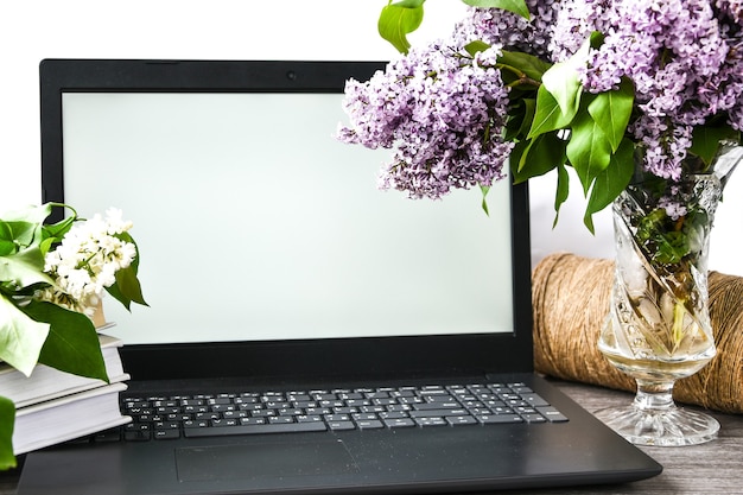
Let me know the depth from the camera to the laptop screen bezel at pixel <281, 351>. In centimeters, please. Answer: 111.2 cm.
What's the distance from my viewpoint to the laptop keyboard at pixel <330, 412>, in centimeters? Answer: 99.3 cm.
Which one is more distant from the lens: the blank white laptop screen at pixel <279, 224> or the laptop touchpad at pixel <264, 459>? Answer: The blank white laptop screen.
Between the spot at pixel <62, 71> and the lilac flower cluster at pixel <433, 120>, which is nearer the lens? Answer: The lilac flower cluster at pixel <433, 120>.
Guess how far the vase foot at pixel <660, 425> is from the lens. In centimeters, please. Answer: 99.7 cm.
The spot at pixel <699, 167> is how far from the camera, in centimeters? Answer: 94.9 cm.
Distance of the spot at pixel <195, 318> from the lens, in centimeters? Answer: 111.5 cm.
